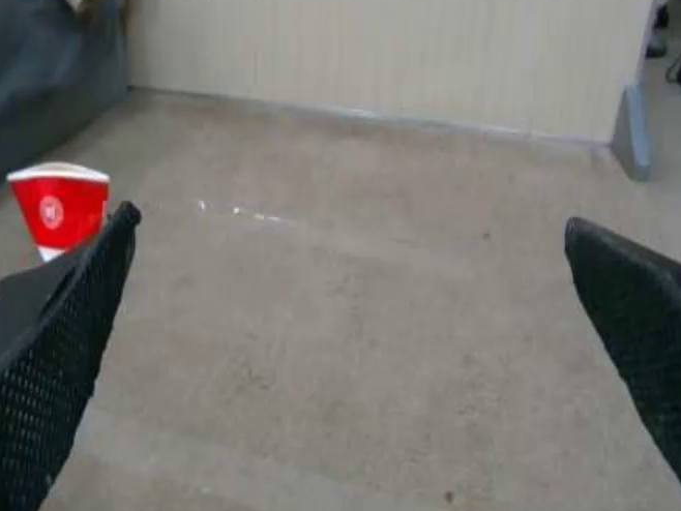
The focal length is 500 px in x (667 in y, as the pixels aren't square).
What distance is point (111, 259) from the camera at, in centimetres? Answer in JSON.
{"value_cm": 10.6}
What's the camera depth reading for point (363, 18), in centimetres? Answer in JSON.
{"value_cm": 113.7}
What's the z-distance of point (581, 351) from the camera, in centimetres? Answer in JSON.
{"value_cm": 66.3}
